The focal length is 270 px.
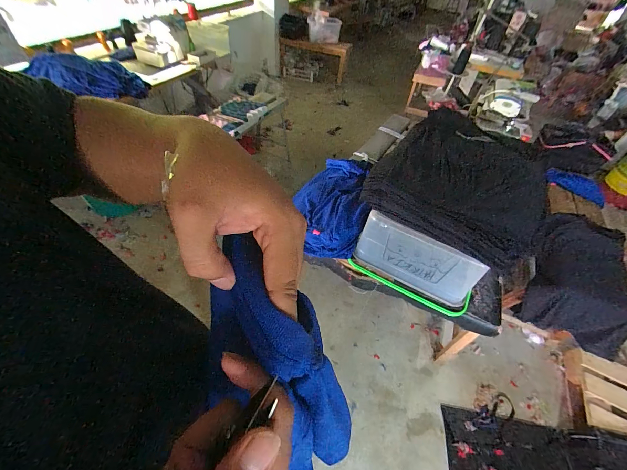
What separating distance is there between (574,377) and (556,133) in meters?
1.399

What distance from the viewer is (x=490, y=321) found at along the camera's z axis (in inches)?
40.11

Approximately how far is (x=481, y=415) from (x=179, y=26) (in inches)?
106.73

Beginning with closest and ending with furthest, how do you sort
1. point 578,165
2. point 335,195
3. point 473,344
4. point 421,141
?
point 421,141 → point 335,195 → point 473,344 → point 578,165

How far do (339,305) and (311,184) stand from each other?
27.07 inches

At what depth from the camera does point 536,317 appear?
114.7cm

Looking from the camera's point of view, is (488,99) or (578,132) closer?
(488,99)

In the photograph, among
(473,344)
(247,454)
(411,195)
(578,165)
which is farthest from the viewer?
(578,165)

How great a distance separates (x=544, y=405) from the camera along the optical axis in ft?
4.106

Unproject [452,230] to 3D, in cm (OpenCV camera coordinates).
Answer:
(45.4, -1.3, 88.5)

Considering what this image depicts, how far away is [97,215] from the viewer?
31.0 cm

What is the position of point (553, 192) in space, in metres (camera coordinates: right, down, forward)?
(1.384, -0.243, 1.564)

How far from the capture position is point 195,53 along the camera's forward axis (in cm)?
176.6

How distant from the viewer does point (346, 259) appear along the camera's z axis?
1.136 metres

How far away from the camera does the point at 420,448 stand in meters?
1.138

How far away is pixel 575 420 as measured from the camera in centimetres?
118.5

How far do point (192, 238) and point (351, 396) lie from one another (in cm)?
135.3

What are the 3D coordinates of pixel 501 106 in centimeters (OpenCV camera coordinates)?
(88.6, -60.1, 127.8)

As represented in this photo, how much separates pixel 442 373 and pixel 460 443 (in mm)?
270

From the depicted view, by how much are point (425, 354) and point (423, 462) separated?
43.8 cm

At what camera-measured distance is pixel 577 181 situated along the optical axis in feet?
5.231

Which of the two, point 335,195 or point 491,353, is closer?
point 335,195

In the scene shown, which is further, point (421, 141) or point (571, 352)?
point (571, 352)
